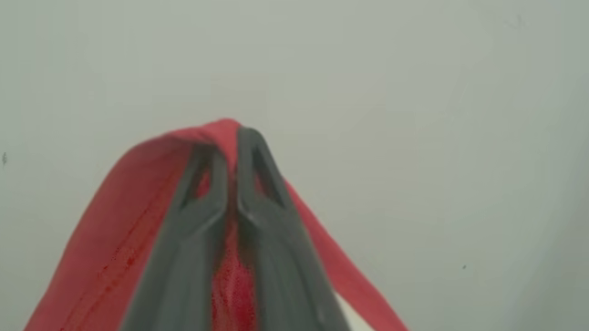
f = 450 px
pixel (60, 147) depth estimate ... 31.7cm.
pixel (515, 52) or pixel (334, 111) farther away ... Pixel (515, 52).
distance from pixel (515, 52) to pixel (217, 4) ... 41.4cm.
closer to camera (pixel (217, 4) vs pixel (46, 13)) ... Pixel (46, 13).
pixel (46, 13) to pixel (334, 111) dist ... 27.3cm.
line length pixel (559, 48) to pixel (69, 50) ... 59.5cm.
pixel (69, 50) depth (from camera) ... 29.1cm.
